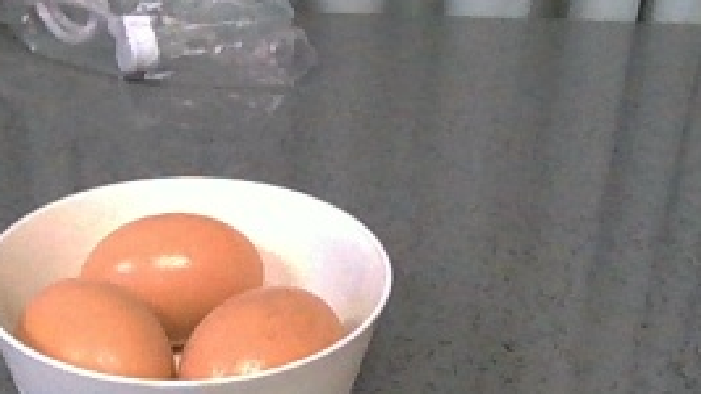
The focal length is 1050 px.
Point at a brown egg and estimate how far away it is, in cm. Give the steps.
Location: (263, 327)
Endpoints: (181, 356), (328, 307)
Size in the image = √((328 - 181)² + (356 - 307)²) = 155 px
Real size ≈ 4.3 cm
Depth = focal length × real size / size in the image = 1050 × 4.3 / 155 = 29.1 cm
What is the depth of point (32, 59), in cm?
62.2
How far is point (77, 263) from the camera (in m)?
0.34
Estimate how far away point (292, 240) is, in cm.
34.6
